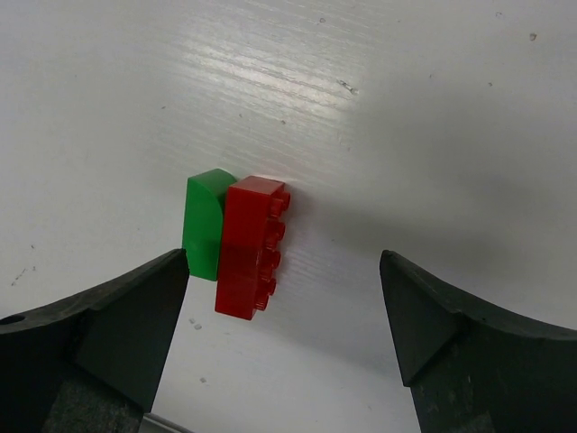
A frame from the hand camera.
Pick the nearer of the surface at x=270, y=188 and the surface at x=211, y=394. -> The surface at x=270, y=188.
Camera distance of the surface at x=515, y=148? A rough figure will do. -> 16 cm.
Measure the surface at x=235, y=87 to the surface at x=364, y=56, straight line. A rough figure will do. -> 6 cm.
Report the depth value at the surface at x=235, y=87. A rough figure will do. -> 17 cm.
Distance from camera to the surface at x=364, y=56: does it exceed 9 cm? -> Yes.
What depth would a depth sensor at the camera report for the surface at x=218, y=113? A rough figure will do. -> 18 cm.
